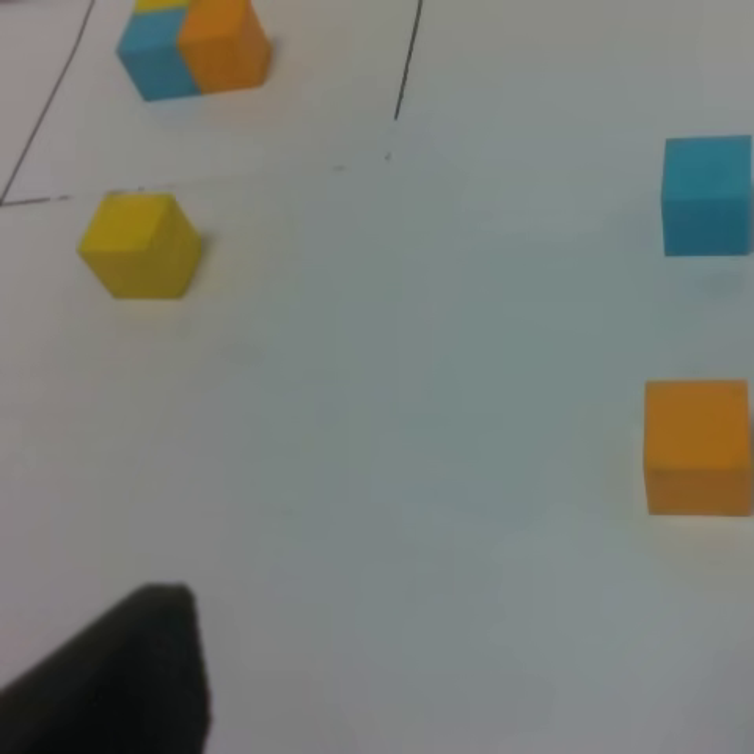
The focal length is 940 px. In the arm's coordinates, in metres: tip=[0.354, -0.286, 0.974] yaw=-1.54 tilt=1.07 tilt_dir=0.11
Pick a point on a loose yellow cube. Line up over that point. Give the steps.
Loose yellow cube: pixel (140, 244)
Spot straight below the gripper: below the image
Gap right in the image ≈ -0.217 m
Gap up in the image ≈ 0.309 m
Image right, in the arm's axes = (cos(yaw), sin(yaw)) = (cos(-1.54), sin(-1.54)) = (0.031, -1.000)
Image up, in the arm's axes = (-sin(yaw), cos(yaw)) = (1.000, 0.031)
Move = gap right · image right + gap up · image up = -0.217 · (0.031, -1.000) + 0.309 · (1.000, 0.031) = (0.302, 0.227) m
New position = tip + move = (0.354, -0.286) + (0.302, 0.227) = (0.656, -0.059) m
Distance to move = √(0.302² + 0.227²) = 0.378 m
Lined up to begin with (within 0.02 m)? 0.378 ≥ 0.02, so no
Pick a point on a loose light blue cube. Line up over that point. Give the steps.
Loose light blue cube: pixel (707, 193)
Spot straight below the gripper: below the image
Gap right in the image ≈ 0.066 m
Gap up in the image ≈ 0.285 m
Image right, in the arm's axes = (cos(yaw), sin(yaw)) = (cos(-1.54), sin(-1.54)) = (0.031, -1.000)
Image up, in the arm's axes = (-sin(yaw), cos(yaw)) = (1.000, 0.031)
Move = gap right · image right + gap up · image up = 0.066 · (0.031, -1.000) + 0.285 · (1.000, 0.031) = (0.287, -0.057) m
New position = tip + move = (0.354, -0.286) + (0.287, -0.057) = (0.641, -0.343) m
Distance to move = √(0.287² + (-0.057)²) = 0.293 m
Lined up to begin with (within 0.02 m)? 0.293 ≥ 0.02, so no
